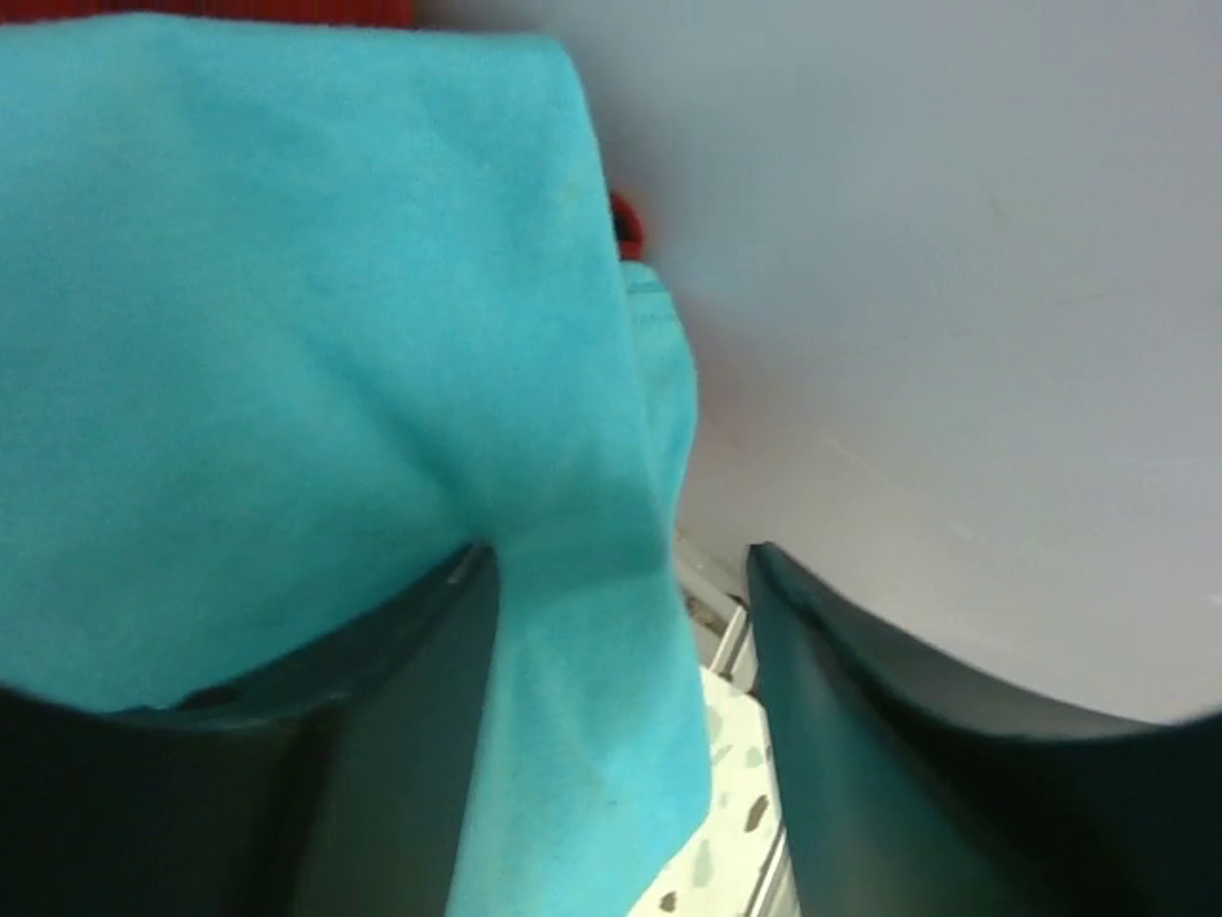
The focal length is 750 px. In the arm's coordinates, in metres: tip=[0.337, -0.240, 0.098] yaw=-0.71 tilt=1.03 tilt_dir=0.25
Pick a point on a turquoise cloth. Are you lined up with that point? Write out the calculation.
Turquoise cloth: at (325, 335)
Going straight down, the gripper lands at: (579, 551)
Error right in the picture ≈ -0.051 m
Error up in the picture ≈ 0.041 m
Picture right, in the arm's axes = (cos(yaw), sin(yaw)) = (cos(-0.71), sin(-0.71)) = (0.758, -0.652)
Picture up, in the arm's axes = (-sin(yaw), cos(yaw)) = (0.652, 0.758)
Move = error right × picture right + error up × picture up = -0.051 × (0.758, -0.652) + 0.041 × (0.652, 0.758) = (-0.012, 0.064) m
Target = tip + move = (0.337, -0.240) + (-0.012, 0.064) = (0.325, -0.176) m
Distance to move = √((-0.012)² + 0.064²) = 0.065 m
Lined up (within 0.02 m)? 0.065 ≥ 0.02, so no
